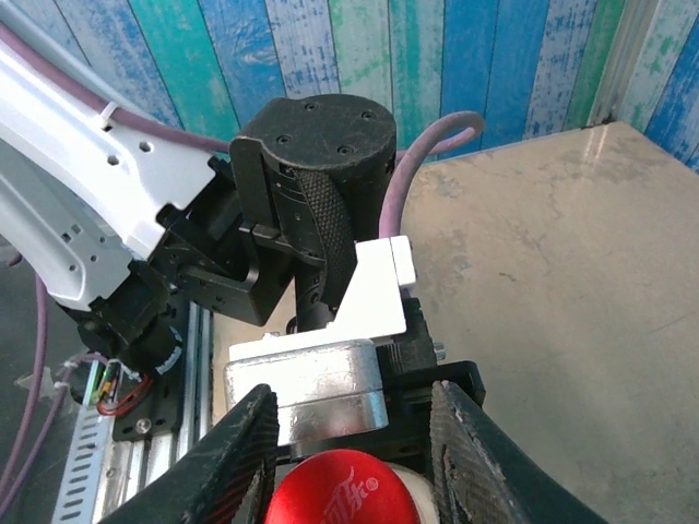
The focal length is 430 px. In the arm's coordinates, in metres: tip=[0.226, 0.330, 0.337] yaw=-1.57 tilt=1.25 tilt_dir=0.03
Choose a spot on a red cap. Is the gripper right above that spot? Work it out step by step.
Red cap: at (344, 493)
Where the gripper would land: (361, 428)
Offset right in the picture ~ -0.001 m
Offset up in the picture ~ -0.020 m
Picture right, in the arm's axes = (cos(yaw), sin(yaw)) = (cos(-1.57), sin(-1.57)) = (0.001, -1.000)
Picture up, in the arm's axes = (-sin(yaw), cos(yaw)) = (1.000, 0.001)
Move = offset right * picture right + offset up * picture up = -0.001 * (0.001, -1.000) + (-0.020) * (1.000, 0.001) = (-0.020, 0.001) m
Goal = tip + move = (0.226, 0.330) + (-0.020, 0.001) = (0.206, 0.331) m
Distance to move = sqrt((-0.020)**2 + 0.001**2) = 0.02002 m
Lined up (within 0.02 m)? 0.02002 >= 0.02, so no
